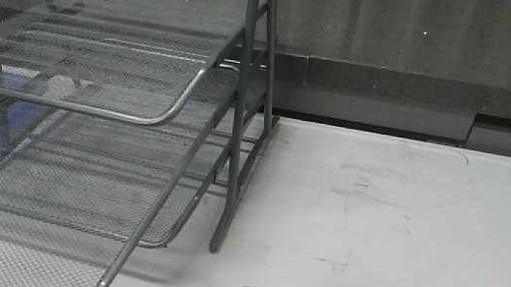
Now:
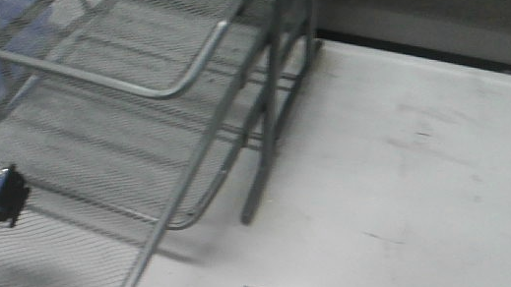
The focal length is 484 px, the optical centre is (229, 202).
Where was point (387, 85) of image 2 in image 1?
[332, 149]
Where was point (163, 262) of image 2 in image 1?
[139, 284]
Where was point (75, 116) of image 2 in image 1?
[63, 169]
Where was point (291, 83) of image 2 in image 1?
[252, 145]
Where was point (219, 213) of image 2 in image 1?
[189, 245]
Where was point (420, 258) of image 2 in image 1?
[364, 278]
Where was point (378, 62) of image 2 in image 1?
[324, 133]
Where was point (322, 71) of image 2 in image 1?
[277, 138]
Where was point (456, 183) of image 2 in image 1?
[391, 221]
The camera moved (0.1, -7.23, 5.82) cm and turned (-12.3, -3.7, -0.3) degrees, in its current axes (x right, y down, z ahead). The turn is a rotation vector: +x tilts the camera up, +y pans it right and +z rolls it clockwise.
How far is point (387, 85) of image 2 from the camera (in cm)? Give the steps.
Match in image 1: (332, 149)
Lens distortion: small
Without the rotation = (332, 149) rotated by (12.3, 3.7, 0.3) degrees = (372, 38)
Disparity in y = 38 − 85 = -47 px
Pixels from centre = 38 − 202 = -164 px
Depth = (focal length × move down − pixels from centre × move ahead) ÷ disparity = (484 × (-7.23) − (-164) × 5.82) ÷ (-47) = (-3499.32 − (-954.48)) ÷ (-47) = -2544.84 ÷ (-47) = 54.1 cm
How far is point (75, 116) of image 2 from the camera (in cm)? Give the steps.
Match in image 1: (63, 169)
Lens distortion: small
Without the rotation = (63, 169) rotated by (12.3, 3.7, 0.3) degrees = (92, 62)
Disparity in y = 62 − 116 = -54 px
Pixels from centre = 62 − 202 = -140 px
Depth = (focal length × move down − pixels from centre × move ahead) ÷ disparity = (484 × (-7.23) − (-140) × 5.82) ÷ (-54) = (-3499.32 − (-814.8)) ÷ (-54) = -2684.52 ÷ (-54) = 49.7 cm
